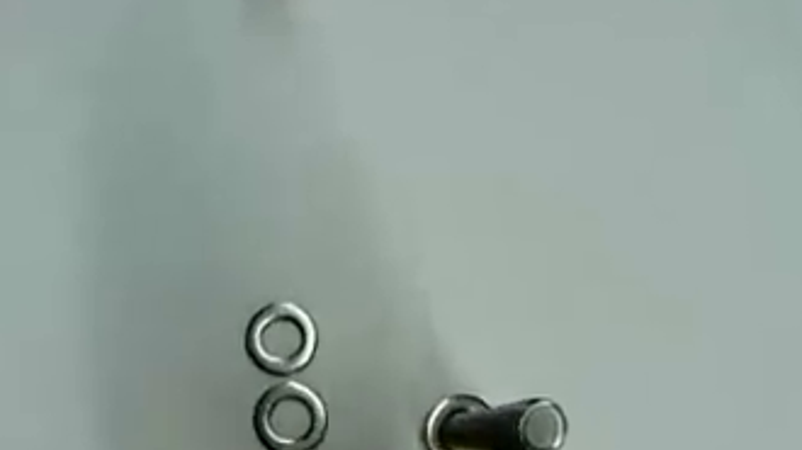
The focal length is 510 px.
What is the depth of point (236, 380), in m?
0.13
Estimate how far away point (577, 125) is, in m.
0.16
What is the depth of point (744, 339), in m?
0.13
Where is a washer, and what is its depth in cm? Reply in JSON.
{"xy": [280, 310], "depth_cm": 13.7}
